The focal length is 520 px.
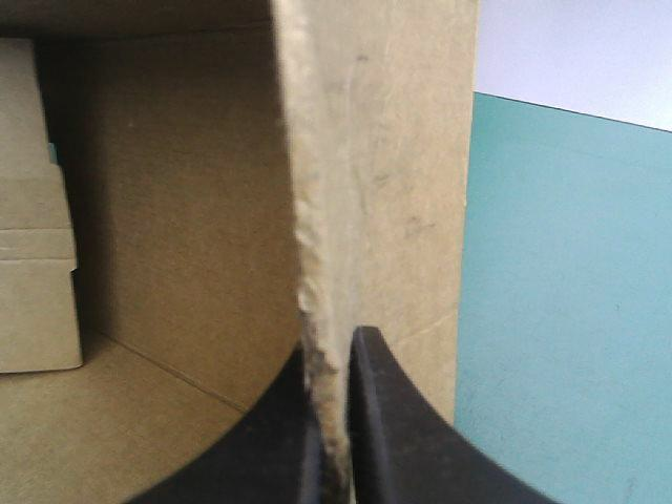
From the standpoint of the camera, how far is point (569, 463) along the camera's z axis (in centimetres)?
41.2

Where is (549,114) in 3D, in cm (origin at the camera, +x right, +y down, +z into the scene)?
(24.4, -12.8, 59.4)

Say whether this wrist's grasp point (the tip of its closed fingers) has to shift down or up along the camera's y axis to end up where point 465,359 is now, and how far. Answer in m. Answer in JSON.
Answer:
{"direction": "down", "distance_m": 0.086}

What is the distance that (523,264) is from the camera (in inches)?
19.87

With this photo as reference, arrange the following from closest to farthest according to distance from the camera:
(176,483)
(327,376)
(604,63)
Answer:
(176,483)
(327,376)
(604,63)

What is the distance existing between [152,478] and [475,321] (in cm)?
34.4

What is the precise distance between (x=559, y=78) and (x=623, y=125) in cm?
9.7

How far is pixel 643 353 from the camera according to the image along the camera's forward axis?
1.455ft

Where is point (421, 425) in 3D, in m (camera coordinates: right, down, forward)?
(0.013, 0.030, 0.079)

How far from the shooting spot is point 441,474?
0.215 feet

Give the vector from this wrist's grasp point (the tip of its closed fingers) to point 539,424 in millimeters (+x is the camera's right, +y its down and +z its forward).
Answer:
(166, 130, 308)

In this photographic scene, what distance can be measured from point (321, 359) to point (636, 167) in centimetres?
55.3

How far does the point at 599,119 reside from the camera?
1.898 feet

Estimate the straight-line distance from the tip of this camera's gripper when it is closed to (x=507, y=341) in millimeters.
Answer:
386

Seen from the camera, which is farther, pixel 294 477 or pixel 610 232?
pixel 610 232

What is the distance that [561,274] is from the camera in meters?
0.493

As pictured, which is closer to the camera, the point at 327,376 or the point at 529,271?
the point at 327,376

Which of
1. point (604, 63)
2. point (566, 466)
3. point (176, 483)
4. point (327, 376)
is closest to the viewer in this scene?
point (176, 483)

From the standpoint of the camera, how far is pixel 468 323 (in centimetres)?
48.4

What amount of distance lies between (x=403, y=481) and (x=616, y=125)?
1.987ft

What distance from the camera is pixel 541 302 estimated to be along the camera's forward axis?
48.2 centimetres

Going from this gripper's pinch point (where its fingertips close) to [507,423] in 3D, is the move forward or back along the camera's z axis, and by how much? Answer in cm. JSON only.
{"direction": "forward", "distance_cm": 31.3}

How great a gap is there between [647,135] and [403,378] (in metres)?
0.577

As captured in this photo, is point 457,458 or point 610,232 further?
point 610,232

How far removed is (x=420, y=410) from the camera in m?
0.084

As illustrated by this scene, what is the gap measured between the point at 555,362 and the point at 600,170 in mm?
216

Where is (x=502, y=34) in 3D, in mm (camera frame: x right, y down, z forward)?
(216, -250, 674)
